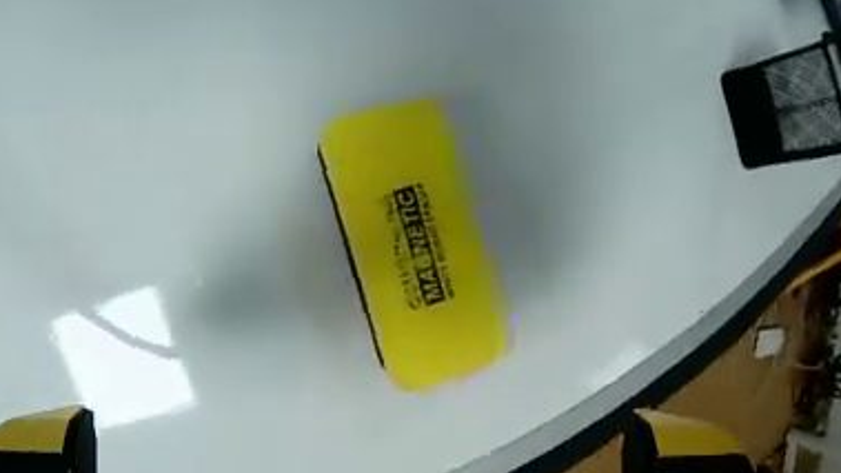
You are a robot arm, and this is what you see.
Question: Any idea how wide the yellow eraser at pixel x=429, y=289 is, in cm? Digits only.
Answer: 5.1

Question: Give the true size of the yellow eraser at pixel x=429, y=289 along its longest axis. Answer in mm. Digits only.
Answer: 110

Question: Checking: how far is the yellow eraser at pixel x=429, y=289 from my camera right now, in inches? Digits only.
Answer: 6.9

